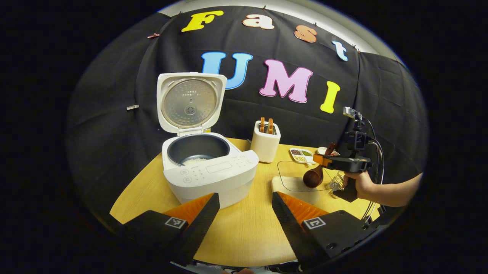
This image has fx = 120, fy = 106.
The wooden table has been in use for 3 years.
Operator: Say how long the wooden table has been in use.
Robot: 3 years
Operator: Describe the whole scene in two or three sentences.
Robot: A white rice cooker with its lid raised stands on a yellow wooden table, with a smaller white appliance behind it and a person's arm at the right beside a black device. Behind the table hangs a black cloth with colourful letters spelling "Fast UMI". Two black gripper jaws with orange parts reach in from the bottom of the view.
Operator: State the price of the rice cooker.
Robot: Can't tell from the photo.
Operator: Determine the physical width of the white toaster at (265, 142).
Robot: 120 mm
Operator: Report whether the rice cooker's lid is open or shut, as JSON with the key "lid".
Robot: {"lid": "open"}
